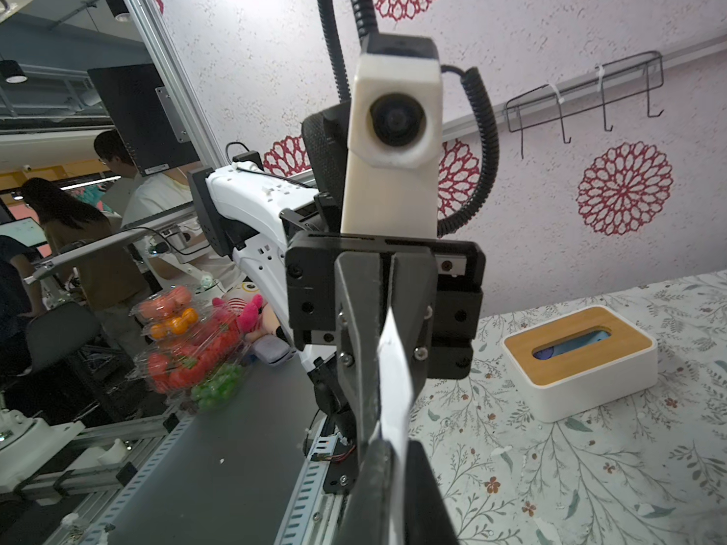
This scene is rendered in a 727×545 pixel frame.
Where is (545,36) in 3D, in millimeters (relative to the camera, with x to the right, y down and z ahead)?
(315, -380, 538)

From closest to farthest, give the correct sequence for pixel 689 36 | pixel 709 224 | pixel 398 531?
pixel 398 531, pixel 689 36, pixel 709 224

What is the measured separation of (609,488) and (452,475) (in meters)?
0.177

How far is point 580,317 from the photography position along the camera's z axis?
1.616 feet

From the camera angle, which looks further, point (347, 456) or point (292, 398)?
point (292, 398)

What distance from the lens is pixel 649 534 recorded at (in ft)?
0.947

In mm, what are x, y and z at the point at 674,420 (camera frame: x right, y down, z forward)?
(383, 169, 365)

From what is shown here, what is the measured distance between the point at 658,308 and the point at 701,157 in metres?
0.284

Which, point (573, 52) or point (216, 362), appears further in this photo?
point (216, 362)

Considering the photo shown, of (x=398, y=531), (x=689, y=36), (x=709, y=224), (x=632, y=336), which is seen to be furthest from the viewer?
(x=709, y=224)

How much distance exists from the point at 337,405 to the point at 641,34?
75.0 cm

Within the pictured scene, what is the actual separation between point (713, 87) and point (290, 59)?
0.757 meters

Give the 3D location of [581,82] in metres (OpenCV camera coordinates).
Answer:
(0.375, -0.305, 0.530)

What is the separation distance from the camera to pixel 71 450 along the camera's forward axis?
83.7 cm

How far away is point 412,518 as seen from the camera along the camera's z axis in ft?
0.219

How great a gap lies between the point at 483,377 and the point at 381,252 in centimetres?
47.9

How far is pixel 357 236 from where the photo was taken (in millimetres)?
170

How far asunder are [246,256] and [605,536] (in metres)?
0.503

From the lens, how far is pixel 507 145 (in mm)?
616

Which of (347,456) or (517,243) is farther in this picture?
(517,243)

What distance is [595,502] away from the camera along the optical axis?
0.329 m

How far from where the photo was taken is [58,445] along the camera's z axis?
2.701ft

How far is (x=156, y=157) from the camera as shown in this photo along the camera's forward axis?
834 millimetres
